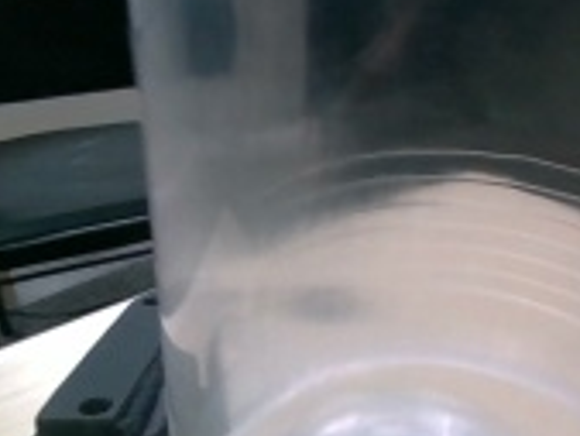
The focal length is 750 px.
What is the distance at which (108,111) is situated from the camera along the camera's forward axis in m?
1.53

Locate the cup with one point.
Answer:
(526, 296)

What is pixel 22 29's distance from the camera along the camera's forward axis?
0.97m

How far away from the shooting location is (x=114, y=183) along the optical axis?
1.20 metres

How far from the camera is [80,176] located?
122.3 centimetres

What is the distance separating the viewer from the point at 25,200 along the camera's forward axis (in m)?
1.16

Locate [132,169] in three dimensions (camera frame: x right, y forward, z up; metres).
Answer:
(-0.251, 1.245, 0.075)

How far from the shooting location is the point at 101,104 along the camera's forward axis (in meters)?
1.51

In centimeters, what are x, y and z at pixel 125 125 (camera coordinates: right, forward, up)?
(-29.5, 141.0, 16.5)

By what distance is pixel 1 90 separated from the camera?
102.2cm

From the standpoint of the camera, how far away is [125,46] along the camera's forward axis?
1.04m
